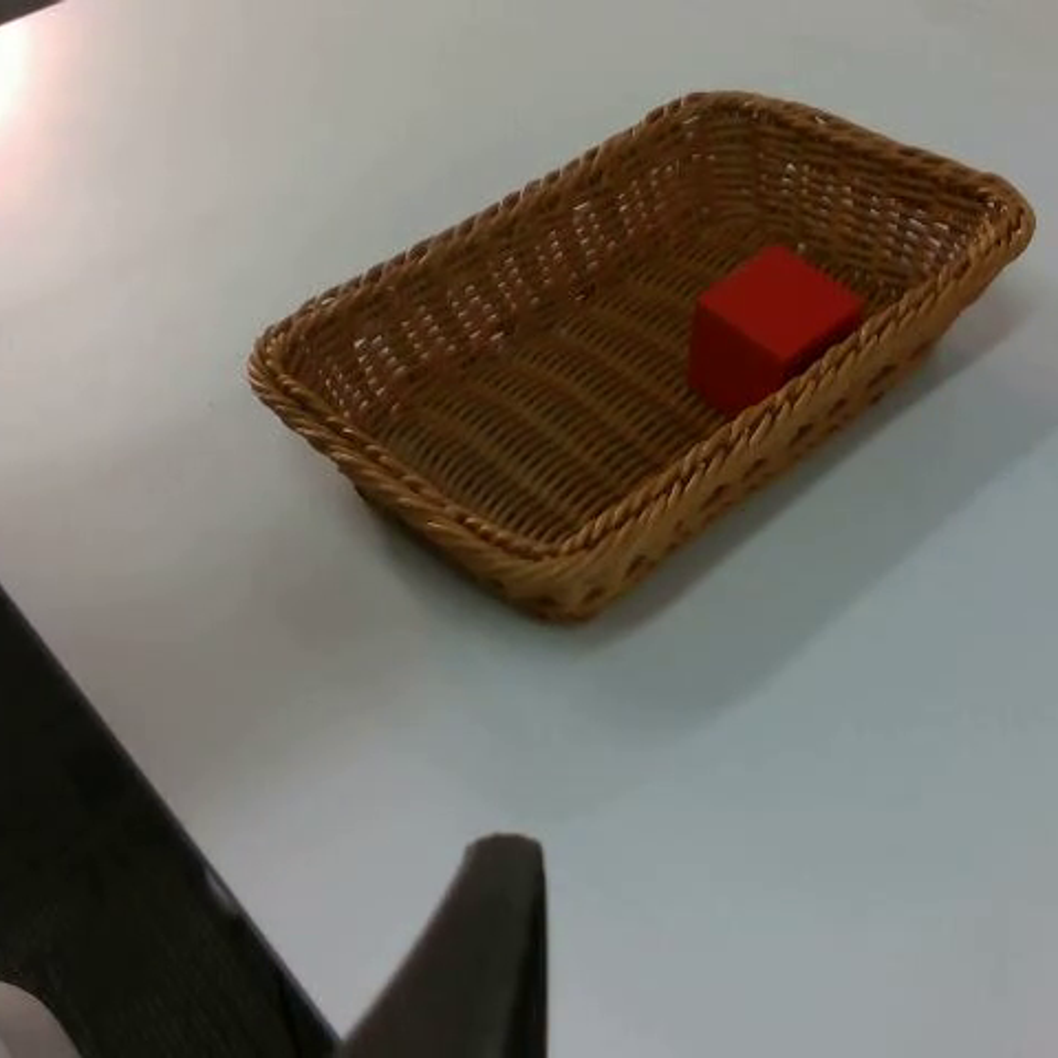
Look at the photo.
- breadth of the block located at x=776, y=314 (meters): 0.068
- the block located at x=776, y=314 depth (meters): 0.517
